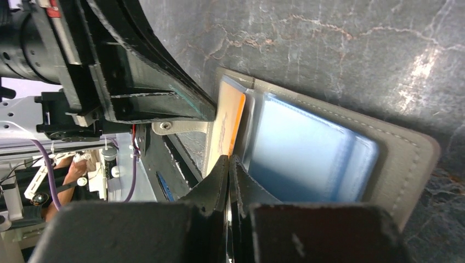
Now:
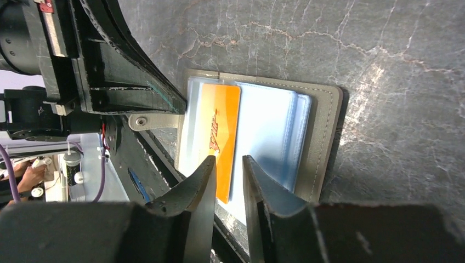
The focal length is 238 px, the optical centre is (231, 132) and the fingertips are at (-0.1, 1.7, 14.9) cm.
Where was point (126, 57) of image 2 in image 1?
[144, 60]
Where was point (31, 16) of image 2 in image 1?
[42, 23]
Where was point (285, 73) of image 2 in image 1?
[339, 85]
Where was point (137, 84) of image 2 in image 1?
[160, 89]
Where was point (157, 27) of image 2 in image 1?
[183, 24]
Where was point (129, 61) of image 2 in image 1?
[147, 63]
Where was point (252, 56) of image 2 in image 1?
[293, 60]
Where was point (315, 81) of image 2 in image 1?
[386, 105]
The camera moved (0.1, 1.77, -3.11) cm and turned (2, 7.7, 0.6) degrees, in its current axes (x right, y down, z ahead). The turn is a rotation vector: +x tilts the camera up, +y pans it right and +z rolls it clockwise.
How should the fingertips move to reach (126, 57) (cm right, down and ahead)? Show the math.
Match in image 1: (144, 60)
Lens distortion: small
With the camera's turn undone = (144, 60) rotated by (-2, -7.7, -0.6) degrees = (106, 66)
Shift in x = 106 - 126 = -20 px
Pixels from centre = 106 - 231 = -125 px
Depth = (focal length * move right - pixels from centre * move ahead) / shift = (238 * 0.1 - (-125) * (-3.11)) / (-20) = (23.8 - 388.75) / (-20) = -364.95 / (-20) = 18.2 cm
Right of the camera = (x - centre x) * depth / focal length = (126 - 231) * 18.2 / 238 = -8.0 cm
Down from the camera = (y - centre y) * depth / focal length = (57 - 132) * 18.2 / 238 = -5.7 cm
From the fingertips = (right, down, depth) - fingertips = (-8.0, -5.7, 18.2) - (-0.1, 1.7, 14.9) = (-7.9, -7.4, 3.3) cm
Would the fingertips close on that exact spot? no
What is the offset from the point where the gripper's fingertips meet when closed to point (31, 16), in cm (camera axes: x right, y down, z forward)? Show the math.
Match in image 1: (42, 23)
Lens distortion: small
With the camera's turn undone = (42, 23) rotated by (-2, -7.7, -0.6) degrees = (-14, 22)
Shift in x = -14 - 31 = -45 px
Pixels from centre = -14 - 231 = -245 px
Depth = (focal length * move right - pixels from centre * move ahead) / shift = (238 * 0.1 - (-245) * (-3.11)) / (-45) = (23.8 - 761.95) / (-45) = -738.15 / (-45) = 16.4 cm
Right of the camera ≈ -13.9 cm
Down from the camera ≈ -8.1 cm
From the fingertips = (right, down, depth) - fingertips = (-13.9, -8.1, 16.4) - (-0.1, 1.7, 14.9) = (-13.8, -9.8, 1.5) cm
Would the fingertips close on that exact spot? no
